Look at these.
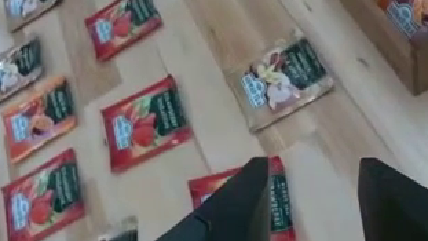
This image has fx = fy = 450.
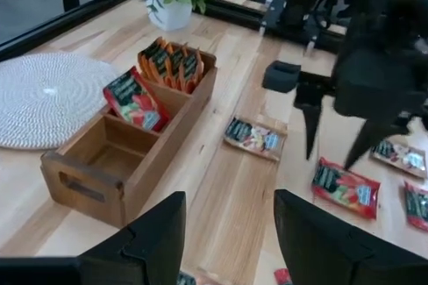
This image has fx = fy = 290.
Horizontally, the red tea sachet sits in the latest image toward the right.
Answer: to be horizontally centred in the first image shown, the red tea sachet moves right.
